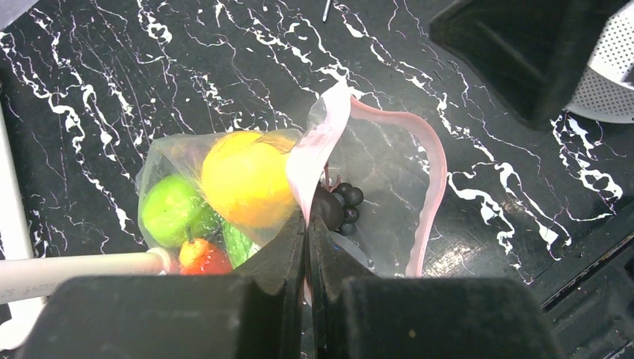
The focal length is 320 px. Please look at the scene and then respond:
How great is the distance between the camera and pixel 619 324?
313 millimetres

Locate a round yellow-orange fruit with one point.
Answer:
[242, 179]

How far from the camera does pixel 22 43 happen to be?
46.7cm

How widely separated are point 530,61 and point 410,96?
10.06 inches

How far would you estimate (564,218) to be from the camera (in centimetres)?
33.1

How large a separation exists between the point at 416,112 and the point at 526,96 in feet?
0.80

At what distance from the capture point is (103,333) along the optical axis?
0.097 feet

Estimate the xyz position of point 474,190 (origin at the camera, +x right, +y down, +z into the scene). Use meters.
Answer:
(0.177, 0.008, 0.348)

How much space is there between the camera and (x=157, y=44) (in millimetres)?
433

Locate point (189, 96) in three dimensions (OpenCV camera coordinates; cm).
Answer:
(-15.6, -11.0, 41.4)

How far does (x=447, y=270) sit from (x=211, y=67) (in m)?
0.37

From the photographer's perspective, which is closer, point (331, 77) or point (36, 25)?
point (331, 77)

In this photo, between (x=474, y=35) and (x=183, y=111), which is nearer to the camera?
(x=474, y=35)

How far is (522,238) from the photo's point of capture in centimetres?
33.4

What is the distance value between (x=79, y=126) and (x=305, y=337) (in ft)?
1.31

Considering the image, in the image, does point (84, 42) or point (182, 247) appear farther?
point (84, 42)

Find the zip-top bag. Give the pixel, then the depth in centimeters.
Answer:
(381, 165), 36.6 centimeters

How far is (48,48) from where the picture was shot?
1.505 ft

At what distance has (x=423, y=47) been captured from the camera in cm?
38.0

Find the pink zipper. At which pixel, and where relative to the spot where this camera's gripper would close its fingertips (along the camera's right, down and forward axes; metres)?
(432, 172), offset (0.136, -0.029, 0.207)
